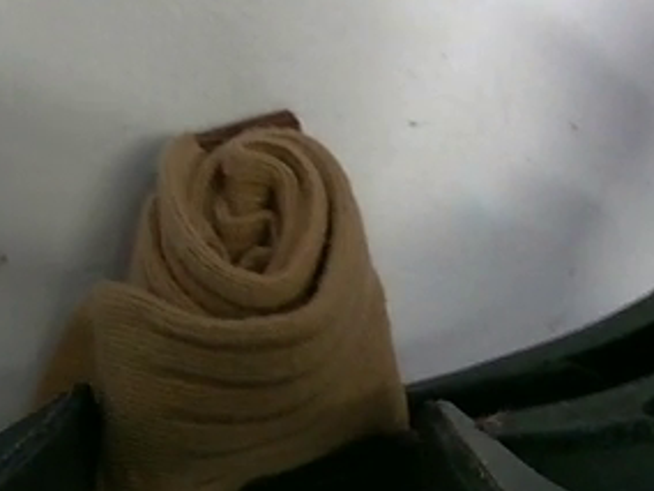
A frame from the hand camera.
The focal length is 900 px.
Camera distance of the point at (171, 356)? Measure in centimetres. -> It's roughly 14.0 centimetres from the lens.
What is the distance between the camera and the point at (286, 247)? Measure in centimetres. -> The point at (286, 247) sits about 14.8 centimetres away.
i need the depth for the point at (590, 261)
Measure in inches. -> The camera is 10.2 inches from the point at (590, 261).
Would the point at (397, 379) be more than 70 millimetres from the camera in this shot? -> Yes.
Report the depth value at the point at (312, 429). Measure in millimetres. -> 153 millimetres, roughly.
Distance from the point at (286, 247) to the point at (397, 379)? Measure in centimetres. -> Just about 3.6 centimetres.
